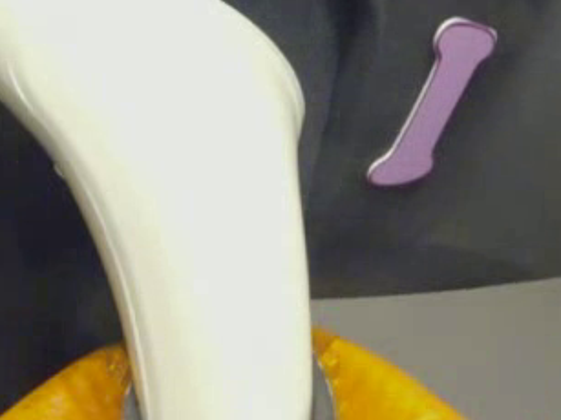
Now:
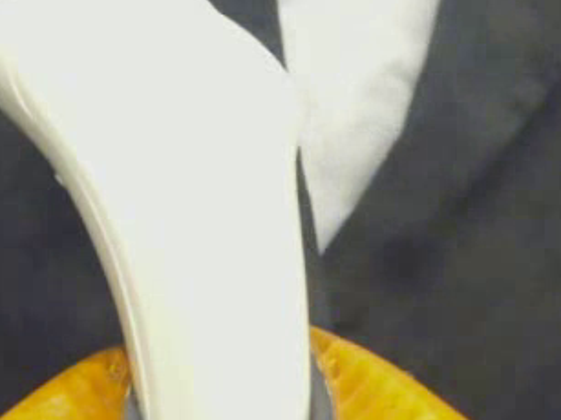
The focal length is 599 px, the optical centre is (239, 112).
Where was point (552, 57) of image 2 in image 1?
out of view
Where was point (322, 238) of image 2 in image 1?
out of view
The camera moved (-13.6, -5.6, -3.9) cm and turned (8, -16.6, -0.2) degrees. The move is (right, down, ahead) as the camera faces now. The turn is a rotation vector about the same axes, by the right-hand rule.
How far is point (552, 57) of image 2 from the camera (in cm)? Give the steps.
Match in image 1: out of view, so can't triangulate
Estimated depth ≈ 20.4 cm
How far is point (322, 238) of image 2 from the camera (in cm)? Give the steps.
Match in image 1: out of view, so can't triangulate
Estimated depth ≈ 21.0 cm
